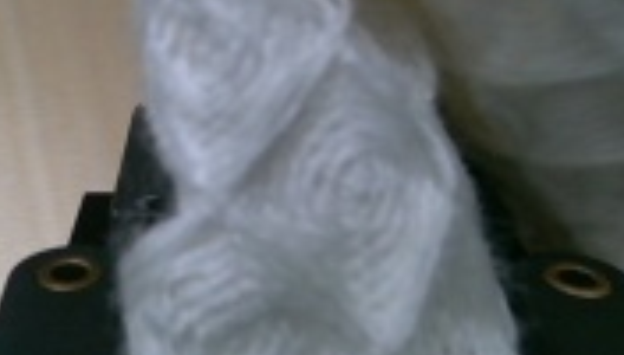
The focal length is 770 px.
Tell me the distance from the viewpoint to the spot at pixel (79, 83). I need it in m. 0.15
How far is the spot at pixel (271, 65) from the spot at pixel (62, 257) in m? 0.03
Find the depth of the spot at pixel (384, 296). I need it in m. 0.06
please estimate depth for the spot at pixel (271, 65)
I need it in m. 0.07
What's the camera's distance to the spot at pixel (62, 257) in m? 0.08
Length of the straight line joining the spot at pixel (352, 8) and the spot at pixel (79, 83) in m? 0.09
